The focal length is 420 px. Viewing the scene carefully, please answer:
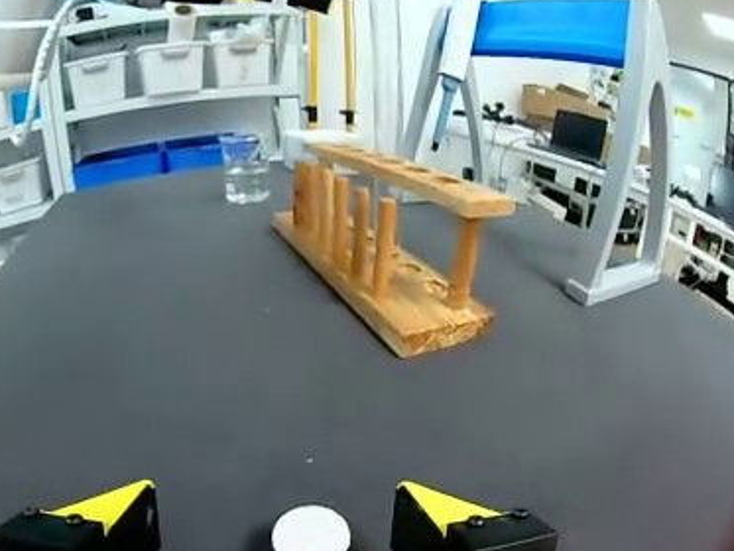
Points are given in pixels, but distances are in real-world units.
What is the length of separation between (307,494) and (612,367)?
0.673 ft

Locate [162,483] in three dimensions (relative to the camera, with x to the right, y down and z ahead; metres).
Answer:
(-0.077, 0.079, 0.131)

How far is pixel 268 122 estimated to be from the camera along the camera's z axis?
2.371 metres

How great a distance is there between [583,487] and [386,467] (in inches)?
3.52

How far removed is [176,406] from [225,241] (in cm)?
22.9

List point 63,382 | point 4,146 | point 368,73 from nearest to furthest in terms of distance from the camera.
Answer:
point 63,382 < point 4,146 < point 368,73

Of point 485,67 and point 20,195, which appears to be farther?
point 485,67

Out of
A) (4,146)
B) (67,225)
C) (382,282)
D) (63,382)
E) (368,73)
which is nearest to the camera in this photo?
(63,382)

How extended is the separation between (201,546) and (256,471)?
39 millimetres

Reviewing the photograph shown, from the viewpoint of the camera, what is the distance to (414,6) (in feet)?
8.183

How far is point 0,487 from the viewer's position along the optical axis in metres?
0.106

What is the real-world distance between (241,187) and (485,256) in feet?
0.989

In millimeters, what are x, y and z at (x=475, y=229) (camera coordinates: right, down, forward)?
(60, -26, 224)

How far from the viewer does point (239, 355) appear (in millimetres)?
213

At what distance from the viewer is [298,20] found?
1697 millimetres

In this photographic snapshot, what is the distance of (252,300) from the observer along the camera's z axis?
0.887ft

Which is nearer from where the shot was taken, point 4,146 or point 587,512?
point 587,512

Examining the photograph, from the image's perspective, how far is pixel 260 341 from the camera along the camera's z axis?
0.227 metres

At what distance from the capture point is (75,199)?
576mm

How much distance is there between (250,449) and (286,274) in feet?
0.570

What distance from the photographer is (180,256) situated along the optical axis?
1.106 ft

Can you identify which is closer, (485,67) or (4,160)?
(4,160)

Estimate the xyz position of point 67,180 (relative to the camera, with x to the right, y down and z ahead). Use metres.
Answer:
(-1.299, -0.491, 1.485)
